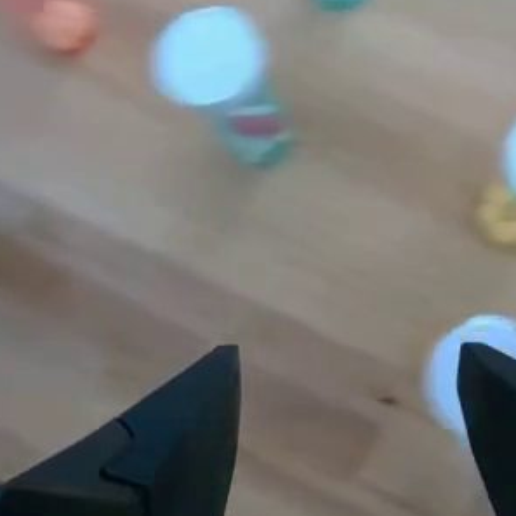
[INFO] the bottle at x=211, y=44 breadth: 24mm.
